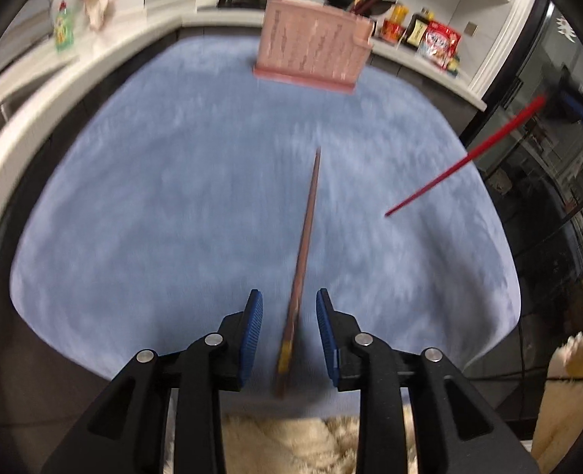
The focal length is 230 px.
Looking at this photo, what's the depth of the surface at (180, 297) in inches? Roughly is fine.
Roughly 6in.
How far does the camera sit from the surface at (165, 91) in inches? Roughly is fine.
Estimated at 10in.
Guess how far the surface at (249, 91) is from the lens. Report lengths in inches. Roughly is fine.
11in or so.
Where along the depth axis is the surface at (254, 261), counting from the camera in inches? Roughly is fine.
7in from the camera.
Roughly how much farther back than the surface at (372, 343) is the surface at (148, 205) in inches? Roughly is fine.
My estimate is 4in.
